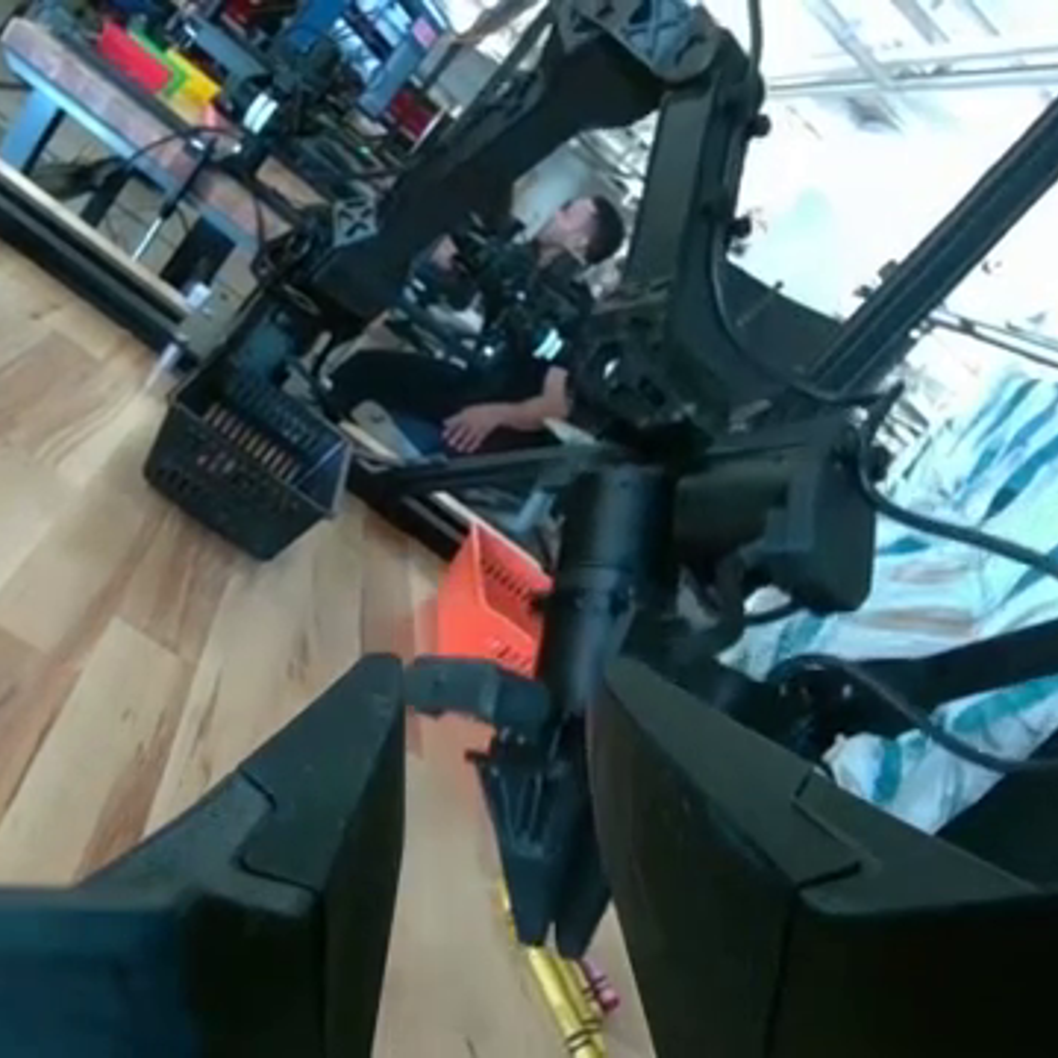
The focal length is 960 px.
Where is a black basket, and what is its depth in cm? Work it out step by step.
Pixel: (248, 459)
Edge pixels: (168, 410), (331, 515)
Size in the image = √((331 - 168)² + (515 - 410)²) = 194 px
Actual size ≈ 10.6 cm
Depth = focal length × actual size / size in the image = 960 × 10.6 / 194 = 52.5 cm
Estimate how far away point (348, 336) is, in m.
0.723
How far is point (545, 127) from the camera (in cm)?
58.6
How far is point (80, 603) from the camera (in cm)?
41.2
